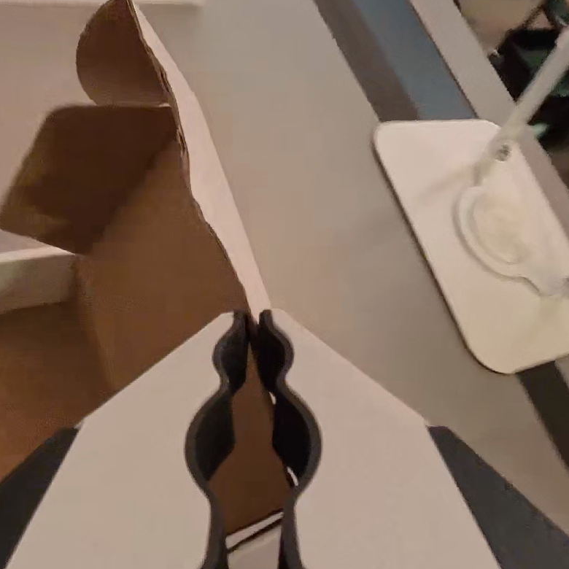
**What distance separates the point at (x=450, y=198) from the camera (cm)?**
51

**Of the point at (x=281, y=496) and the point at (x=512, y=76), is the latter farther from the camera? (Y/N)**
Y.

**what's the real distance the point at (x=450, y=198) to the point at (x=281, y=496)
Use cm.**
40

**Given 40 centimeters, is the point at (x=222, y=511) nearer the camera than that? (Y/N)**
Y.

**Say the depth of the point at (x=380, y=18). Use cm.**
59

